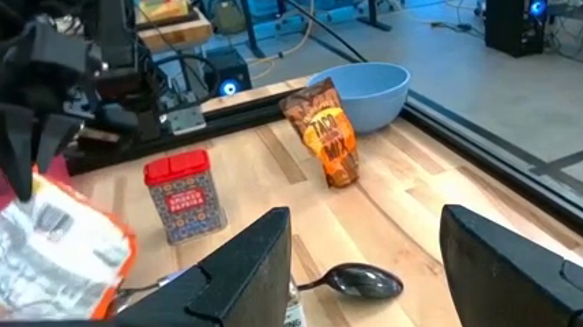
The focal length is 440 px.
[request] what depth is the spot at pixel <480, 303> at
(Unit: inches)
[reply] approximately 3.4 in
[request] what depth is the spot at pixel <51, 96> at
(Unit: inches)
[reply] approximately 16.4 in
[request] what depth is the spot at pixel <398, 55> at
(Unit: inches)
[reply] approximately 150.0 in
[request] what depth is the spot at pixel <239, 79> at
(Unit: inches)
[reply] approximately 98.5 in
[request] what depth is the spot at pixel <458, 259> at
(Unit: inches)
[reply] approximately 4.0 in
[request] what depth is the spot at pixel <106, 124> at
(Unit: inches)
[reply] approximately 17.8 in
